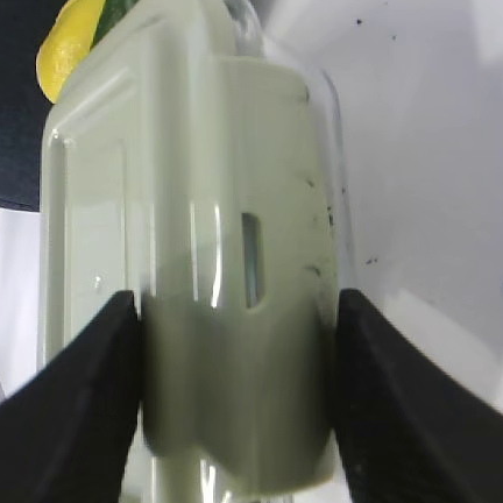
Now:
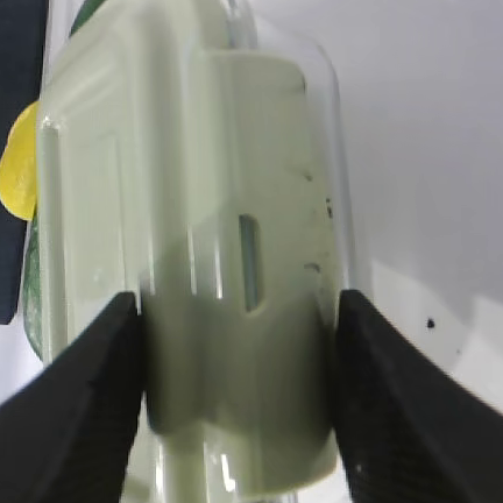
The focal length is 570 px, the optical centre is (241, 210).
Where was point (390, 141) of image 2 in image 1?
[465, 61]
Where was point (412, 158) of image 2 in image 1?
[488, 84]
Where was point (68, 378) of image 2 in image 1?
on the gripper
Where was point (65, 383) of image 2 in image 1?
on the gripper
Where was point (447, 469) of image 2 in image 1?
on the gripper
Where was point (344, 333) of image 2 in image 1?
on the gripper
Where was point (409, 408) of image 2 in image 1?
on the gripper
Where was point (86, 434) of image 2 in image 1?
on the gripper
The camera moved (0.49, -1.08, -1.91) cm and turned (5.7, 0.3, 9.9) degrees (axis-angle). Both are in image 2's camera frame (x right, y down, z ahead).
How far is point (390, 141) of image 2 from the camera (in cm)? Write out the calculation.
Same point in image 1: (465, 61)
Lens distortion: small
With the camera's turn undone = (465, 61) rotated by (-5.7, -0.3, -9.9) degrees = (433, 85)
Parallax in y = 85 − 141 = -56 px
Pixels from centre = 85 − 210 = -125 px
Depth = (focal length × move down − pixels from centre × move ahead) / parallax = (570 × (-1.08) − (-125) × (-1.91)) / (-56) = (-615.6 − 238.75) / (-56) = -854.35 / (-56) = 15.3 cm
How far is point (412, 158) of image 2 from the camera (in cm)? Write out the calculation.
Same point in image 1: (488, 84)
Lens distortion: small
With the camera's turn undone = (488, 84) rotated by (-5.7, -0.3, -9.9) degrees = (460, 103)
Parallax in y = 103 − 158 = -55 px
Pixels from centre = 103 − 210 = -107 px
Depth = (focal length × move down − pixels from centre × move ahead) / parallax = (570 × (-1.08) − (-107) × (-1.91)) / (-55) = (-615.6 − 204.37) / (-55) = -819.97 / (-55) = 14.9 cm
